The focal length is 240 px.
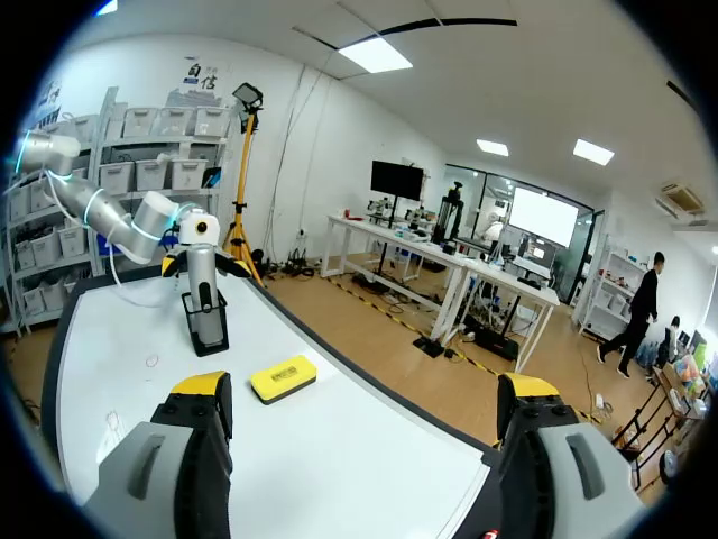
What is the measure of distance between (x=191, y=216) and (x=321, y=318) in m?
1.711

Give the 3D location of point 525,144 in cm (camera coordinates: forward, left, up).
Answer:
(291.9, -277.0, 224.8)

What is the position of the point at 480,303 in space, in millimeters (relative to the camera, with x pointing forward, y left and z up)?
(2623, -1407, -352)

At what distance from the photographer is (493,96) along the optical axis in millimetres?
1953

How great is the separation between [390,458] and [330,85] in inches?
138.84

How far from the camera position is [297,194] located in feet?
9.068

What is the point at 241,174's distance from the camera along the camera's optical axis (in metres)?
1.617

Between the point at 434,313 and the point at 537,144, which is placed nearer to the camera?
the point at 434,313

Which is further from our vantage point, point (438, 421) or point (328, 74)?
point (328, 74)

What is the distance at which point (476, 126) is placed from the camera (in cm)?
307.2

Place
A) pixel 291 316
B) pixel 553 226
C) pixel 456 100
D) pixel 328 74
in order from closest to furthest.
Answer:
1. pixel 291 316
2. pixel 553 226
3. pixel 328 74
4. pixel 456 100

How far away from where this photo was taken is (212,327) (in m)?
0.344

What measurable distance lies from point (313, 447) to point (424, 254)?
170.3cm

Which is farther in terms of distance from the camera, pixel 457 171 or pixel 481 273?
pixel 457 171

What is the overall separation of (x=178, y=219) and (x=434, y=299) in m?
2.786

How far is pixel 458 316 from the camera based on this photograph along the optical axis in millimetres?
2391

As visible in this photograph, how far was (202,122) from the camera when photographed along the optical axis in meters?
1.137

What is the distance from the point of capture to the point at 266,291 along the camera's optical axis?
0.628m

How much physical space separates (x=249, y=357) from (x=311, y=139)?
2.908 metres

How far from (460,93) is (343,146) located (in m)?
1.799

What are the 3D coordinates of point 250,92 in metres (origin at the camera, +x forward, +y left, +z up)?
(1.156, 0.807, 1.287)

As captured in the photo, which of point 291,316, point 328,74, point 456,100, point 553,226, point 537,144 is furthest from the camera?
point 537,144

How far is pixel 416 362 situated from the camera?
5.460 feet
